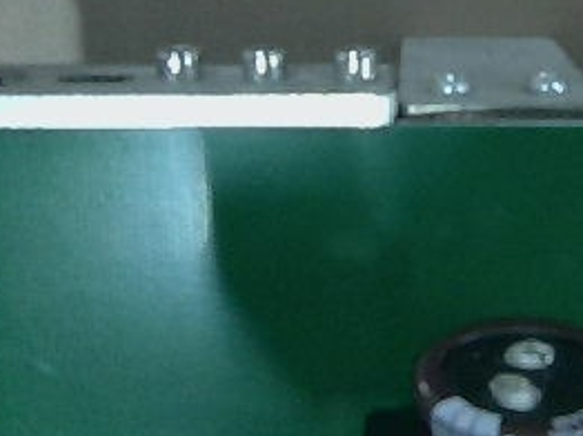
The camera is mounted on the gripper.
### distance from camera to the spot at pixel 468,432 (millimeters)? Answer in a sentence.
Relative to the camera, the spot at pixel 468,432 sits at a depth of 130mm.

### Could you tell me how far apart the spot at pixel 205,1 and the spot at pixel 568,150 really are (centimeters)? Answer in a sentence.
Measured point to point, the spot at pixel 205,1 and the spot at pixel 568,150 are 10.1cm apart.

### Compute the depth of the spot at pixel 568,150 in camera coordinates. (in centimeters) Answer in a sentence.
Relative to the camera, the spot at pixel 568,150 sits at a depth of 16.1cm.

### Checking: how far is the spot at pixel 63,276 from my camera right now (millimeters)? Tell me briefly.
The spot at pixel 63,276 sits 176mm from the camera.

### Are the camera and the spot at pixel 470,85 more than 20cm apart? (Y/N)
N

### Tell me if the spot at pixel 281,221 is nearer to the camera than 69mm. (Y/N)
N

